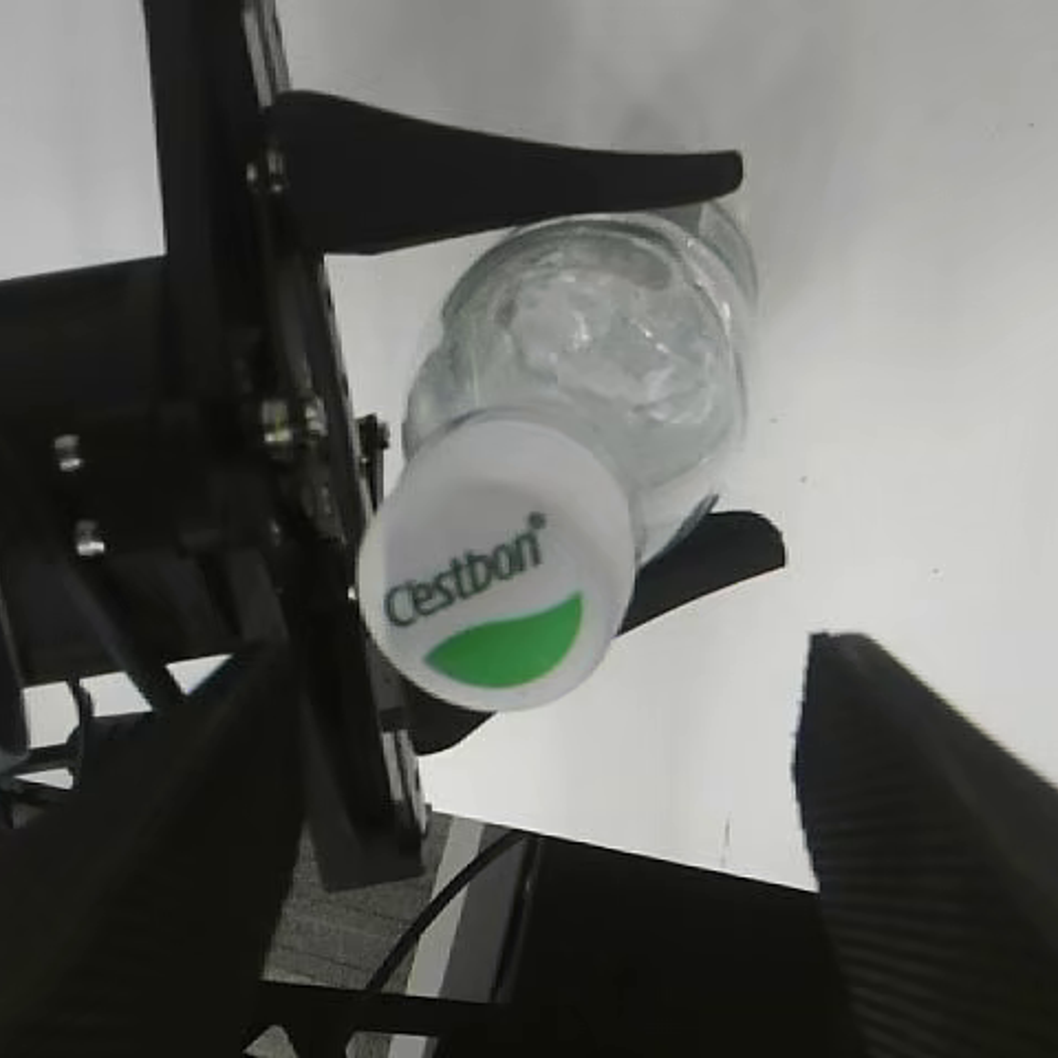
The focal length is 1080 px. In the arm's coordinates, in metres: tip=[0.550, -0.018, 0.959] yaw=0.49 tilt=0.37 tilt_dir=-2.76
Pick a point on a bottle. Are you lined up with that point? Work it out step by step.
Bottle: pixel (602, 355)
Spot straight below the gripper: (570, 688)
Offset right in the image: about -0.015 m (measured in the arm's xy plane; from this camera angle, the point appears right of the landing spot)
Offset up in the image: about 0.025 m
Image right, in the arm's axes = (cos(yaw), sin(yaw)) = (cos(0.49), sin(0.49)) = (0.882, 0.471)
Image up, in the arm's axes = (-sin(yaw), cos(yaw)) = (-0.471, 0.882)
Move = offset right * image right + offset up * image up = -0.015 * (0.882, 0.471) + 0.025 * (-0.471, 0.882) = (-0.025, 0.015) m
New position = tip + move = (0.550, -0.018) + (-0.025, 0.015) = (0.525, -0.003) m
Length of the move = sqrt((-0.025)^2 + 0.015^2) = 0.029 m
Lined up (within 0.02 m)? 0.029 >= 0.02, so no
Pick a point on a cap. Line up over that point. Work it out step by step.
Cap: pixel (497, 591)
Spot straight below the gripper: (570, 688)
Offset right in the image: about -0.008 m
Offset up in the image: about 0.013 m
Image right, in the arm's axes = (cos(yaw), sin(yaw)) = (cos(0.49), sin(0.49)) = (0.882, 0.471)
Image up, in the arm's axes = (-sin(yaw), cos(yaw)) = (-0.471, 0.882)
Move = offset right * image right + offset up * image up = -0.008 * (0.882, 0.471) + 0.013 * (-0.471, 0.882) = (-0.013, 0.008) m
New position = tip + move = (0.550, -0.018) + (-0.013, 0.008) = (0.537, -0.010) m
Length of the move = sqrt((-0.013)^2 + 0.008^2) = 0.015 m
Lined up already (within 0.02 m)? 0.015 < 0.02, so yes
